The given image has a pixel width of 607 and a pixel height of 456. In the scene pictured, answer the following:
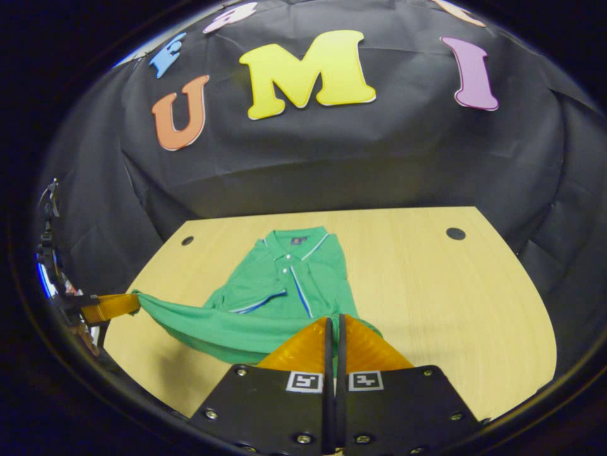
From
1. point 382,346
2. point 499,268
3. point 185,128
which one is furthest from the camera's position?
point 185,128

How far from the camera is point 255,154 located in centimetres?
56.2

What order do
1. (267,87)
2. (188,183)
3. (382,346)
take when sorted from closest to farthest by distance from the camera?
(382,346) < (267,87) < (188,183)

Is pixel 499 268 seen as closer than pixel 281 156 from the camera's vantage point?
Yes

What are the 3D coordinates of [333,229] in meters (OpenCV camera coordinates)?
(0.080, 0.005, 0.536)

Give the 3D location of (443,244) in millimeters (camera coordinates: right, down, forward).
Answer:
(325, 44, 389)

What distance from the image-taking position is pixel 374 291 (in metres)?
0.34

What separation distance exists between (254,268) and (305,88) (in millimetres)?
536

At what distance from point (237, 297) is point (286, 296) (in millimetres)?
106

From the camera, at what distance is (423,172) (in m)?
0.48

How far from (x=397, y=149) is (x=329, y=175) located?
208mm

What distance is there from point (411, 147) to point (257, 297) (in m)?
0.55

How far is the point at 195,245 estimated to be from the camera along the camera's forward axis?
1.992 feet

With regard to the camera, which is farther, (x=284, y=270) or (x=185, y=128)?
(x=185, y=128)

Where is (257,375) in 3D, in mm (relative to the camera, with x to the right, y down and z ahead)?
(-23, 70, 63)

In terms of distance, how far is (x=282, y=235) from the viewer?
54.5 centimetres

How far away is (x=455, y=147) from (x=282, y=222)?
0.58 metres

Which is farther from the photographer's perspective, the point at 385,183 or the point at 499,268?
the point at 385,183

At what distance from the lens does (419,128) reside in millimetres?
404

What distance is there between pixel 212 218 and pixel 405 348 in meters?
0.78

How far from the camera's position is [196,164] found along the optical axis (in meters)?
0.61

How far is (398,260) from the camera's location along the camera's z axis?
38.8cm

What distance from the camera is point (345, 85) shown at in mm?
391
